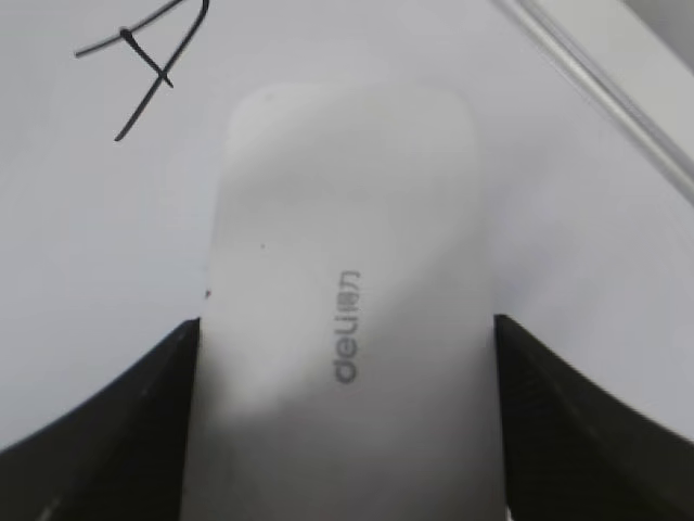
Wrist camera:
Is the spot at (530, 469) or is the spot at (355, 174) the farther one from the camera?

Comparing how far the spot at (530, 469) and the spot at (355, 174) are from the camera, the farther is the spot at (355, 174).

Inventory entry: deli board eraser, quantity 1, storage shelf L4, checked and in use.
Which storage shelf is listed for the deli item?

The listed storage shelf is L4.

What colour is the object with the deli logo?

White or light grey

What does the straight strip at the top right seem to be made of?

It seems to be made of metal.

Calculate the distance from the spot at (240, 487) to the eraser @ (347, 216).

The estimated distance from the eraser @ (347, 216) to the spot at (240, 487) is 0.057 m.

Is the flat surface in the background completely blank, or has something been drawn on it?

It has a few dark lines drawn on it.

